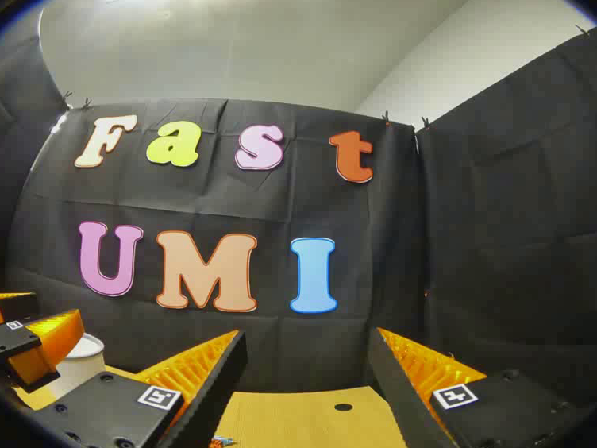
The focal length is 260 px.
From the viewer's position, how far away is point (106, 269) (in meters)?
0.64

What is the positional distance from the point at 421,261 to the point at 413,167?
0.42 meters

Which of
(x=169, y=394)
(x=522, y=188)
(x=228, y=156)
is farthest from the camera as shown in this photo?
(x=228, y=156)

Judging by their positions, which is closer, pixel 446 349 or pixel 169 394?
pixel 169 394

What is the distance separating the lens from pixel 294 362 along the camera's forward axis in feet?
2.18

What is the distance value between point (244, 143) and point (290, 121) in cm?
20.7

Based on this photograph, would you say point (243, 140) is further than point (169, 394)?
Yes

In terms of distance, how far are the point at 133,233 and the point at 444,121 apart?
1.21m

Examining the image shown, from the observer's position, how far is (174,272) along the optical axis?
26.58 inches

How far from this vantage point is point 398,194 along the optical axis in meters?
0.88

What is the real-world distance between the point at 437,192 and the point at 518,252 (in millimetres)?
412

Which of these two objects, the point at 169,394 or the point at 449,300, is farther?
the point at 449,300

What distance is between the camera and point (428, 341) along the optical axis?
71.8cm

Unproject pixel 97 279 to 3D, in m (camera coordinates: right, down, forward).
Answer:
(-0.632, 0.180, 0.620)

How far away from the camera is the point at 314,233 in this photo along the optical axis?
786 millimetres

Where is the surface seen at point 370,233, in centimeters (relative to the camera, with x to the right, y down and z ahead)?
(23.0, 3.3, 81.4)

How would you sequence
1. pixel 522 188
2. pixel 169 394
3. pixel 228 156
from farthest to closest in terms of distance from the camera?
pixel 228 156 > pixel 522 188 > pixel 169 394

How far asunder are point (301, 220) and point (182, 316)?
0.48 meters

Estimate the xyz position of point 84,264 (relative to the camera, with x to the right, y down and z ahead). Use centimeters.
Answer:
(-69.0, 12.8, 62.1)

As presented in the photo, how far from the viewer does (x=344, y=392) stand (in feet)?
2.10

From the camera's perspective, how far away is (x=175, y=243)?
2.295 ft

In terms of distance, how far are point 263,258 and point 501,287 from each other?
691mm

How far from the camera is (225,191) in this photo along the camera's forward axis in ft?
2.56
